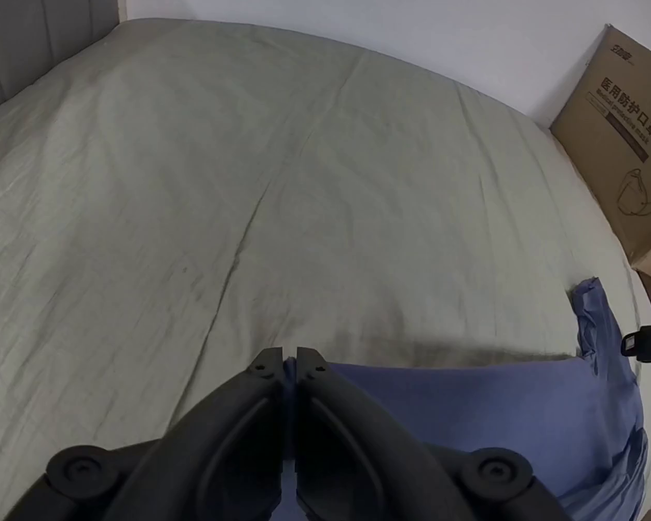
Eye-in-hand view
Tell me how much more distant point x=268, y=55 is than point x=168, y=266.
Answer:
approx. 27.1 centimetres
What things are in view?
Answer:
A black gripper, a pale sheet, a blue-purple cloth, a cardboard box, a grey padded panel, a small black object at the right edge and a pale wall.
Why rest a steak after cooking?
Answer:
Resting helps the meat hold on to its juices when it is cut.
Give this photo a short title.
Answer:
Gripper over a fabric-covered bed
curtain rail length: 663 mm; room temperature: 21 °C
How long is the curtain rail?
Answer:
663 mm
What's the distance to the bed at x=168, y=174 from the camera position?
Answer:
approx. 26.9 centimetres
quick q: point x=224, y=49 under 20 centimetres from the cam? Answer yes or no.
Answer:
no
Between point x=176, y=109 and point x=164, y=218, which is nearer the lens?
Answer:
point x=164, y=218
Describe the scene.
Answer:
A black gripper reaches in from the bottom of the view over a wide surface covered in a pale, creased sheet. A crumpled blue-purple cloth lies beneath and to the right of the gripper. A brown cardboard box with Chinese printing stands at the right, with a pale wall behind.
